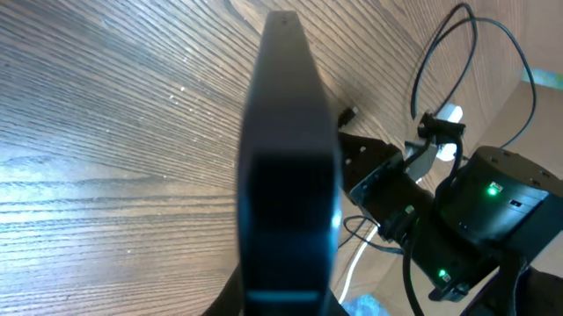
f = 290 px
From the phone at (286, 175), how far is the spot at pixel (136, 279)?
31.1 centimeters
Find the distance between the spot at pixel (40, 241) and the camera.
21.2 centimeters
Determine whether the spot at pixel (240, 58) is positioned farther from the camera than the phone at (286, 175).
Yes
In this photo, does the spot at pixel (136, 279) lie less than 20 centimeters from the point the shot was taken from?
No
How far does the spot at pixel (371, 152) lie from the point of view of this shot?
29.0 centimeters
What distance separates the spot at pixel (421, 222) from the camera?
25.1 centimeters
